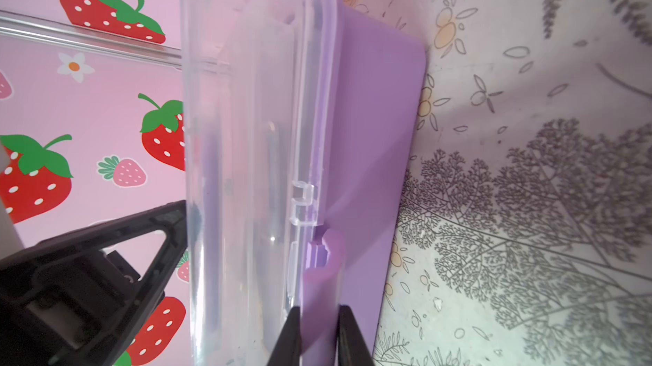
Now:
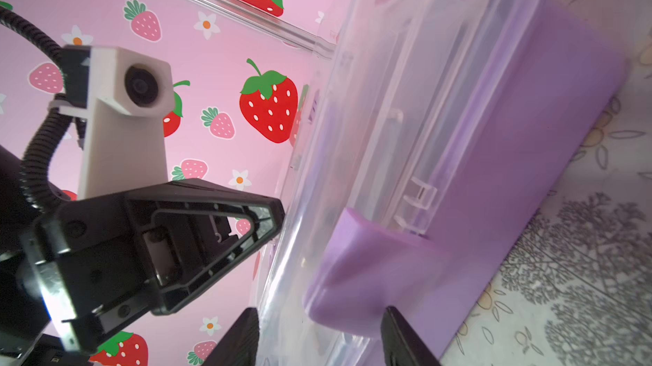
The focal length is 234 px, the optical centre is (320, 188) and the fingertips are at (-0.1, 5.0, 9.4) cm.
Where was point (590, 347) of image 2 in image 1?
[460, 267]
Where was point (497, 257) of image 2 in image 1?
[389, 223]
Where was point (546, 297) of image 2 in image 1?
[430, 241]
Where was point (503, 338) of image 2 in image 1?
[414, 285]
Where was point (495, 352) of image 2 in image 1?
[412, 298]
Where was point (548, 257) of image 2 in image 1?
[424, 209]
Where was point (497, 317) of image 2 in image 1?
[407, 270]
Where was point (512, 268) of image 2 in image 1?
[406, 226]
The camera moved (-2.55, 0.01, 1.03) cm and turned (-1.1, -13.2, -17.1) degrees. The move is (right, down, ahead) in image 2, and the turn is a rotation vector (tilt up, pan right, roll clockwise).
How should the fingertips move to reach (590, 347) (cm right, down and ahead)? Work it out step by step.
Same point in image 1: (460, 267)
Lens distortion: small
Without the rotation = (460, 267) rotated by (1.1, 13.2, 17.1) degrees = (507, 328)
Shift in x = 507 - 590 = -83 px
Pixels from centre = 507 - 320 = 187 px
Depth = (focal length * move right - pixels from centre * move ahead) / shift = (234 * (-2.55) - 187 * 1.03) / (-83) = (-596.7 - 192.61) / (-83) = -789.31 / (-83) = 9.5 cm
Right of the camera: about 11.1 cm
Down from the camera: about 6.1 cm
From the fingertips = (right, down, depth) - fingertips = (11.1, 6.1, 9.5) - (-0.1, 5.0, 9.4) = (11.2, 1.1, 0.1) cm
Between the fingers? no
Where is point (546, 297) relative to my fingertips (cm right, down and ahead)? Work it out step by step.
Same point in image 1: (430, 241)
Lens distortion: small
Without the rotation = (430, 241) rotated by (1.1, 13.2, 17.1) degrees = (479, 286)
Shift in x = 479 - 546 = -67 px
Pixels from centre = 479 - 320 = 159 px
Depth = (focal length * move right - pixels from centre * move ahead) / shift = (234 * (-2.55) - 159 * 1.03) / (-67) = (-596.7 - 163.77) / (-67) = -760.47 / (-67) = 11.4 cm
Right of the camera: about 11.1 cm
Down from the camera: about 5.0 cm
From the fingertips = (right, down, depth) - fingertips = (11.1, 5.0, 11.4) - (-0.1, 5.0, 9.4) = (11.2, 0.0, 2.0) cm
Between the fingers? no
